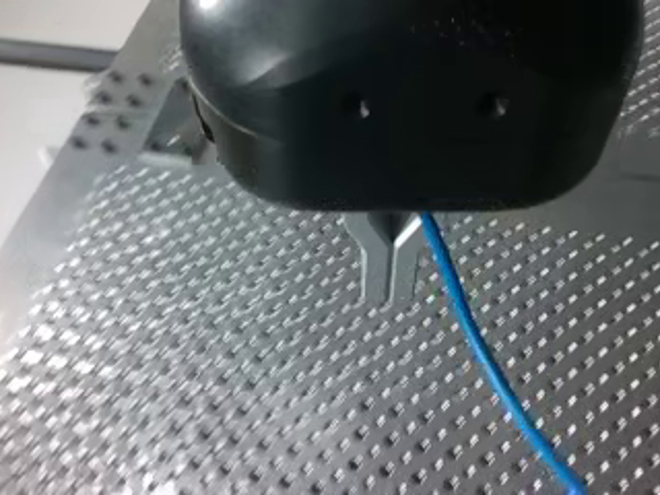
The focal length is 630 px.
If I'm looking through this camera, how far away is point (512, 357)? (Unit: cm) Just the number.
Answer: 42.8
I want the depth gap: how far behind point (236, 370) is point (570, 205)? (Unit: cm) Just the number.
Answer: 6.6
need distance point (409, 376) to point (471, 392)
(Unit: cm) Just the number.
Answer: 4.2
Point (471, 392) is less than 70cm from camera, true?
Answer: Yes
Range to point (409, 376)? (Unit: cm) Just the number.
Answer: 42.4
Please estimate how far point (275, 374) lies from point (69, 444). (Unit: cm) Just the number.
Answer: 14.1
Point (570, 205) to point (512, 357), how far? (Unit: cm) Just the number.
Answer: 14.8
Does point (275, 374) sit beyond the 70cm mark from the camera?
Answer: No
